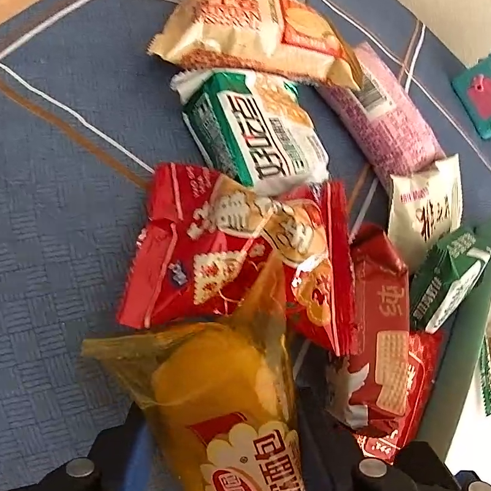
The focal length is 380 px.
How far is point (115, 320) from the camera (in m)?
0.14
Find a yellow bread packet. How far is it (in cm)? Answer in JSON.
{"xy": [221, 27], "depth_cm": 13.4}
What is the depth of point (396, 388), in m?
0.13
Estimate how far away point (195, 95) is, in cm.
14.7
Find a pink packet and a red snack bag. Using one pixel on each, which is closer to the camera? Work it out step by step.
Pink packet: at (377, 113), depth ≈ 18.0 cm
Red snack bag: at (208, 238), depth ≈ 11.5 cm
Comparison: 11.5 < 18.0
Closer to the camera: red snack bag
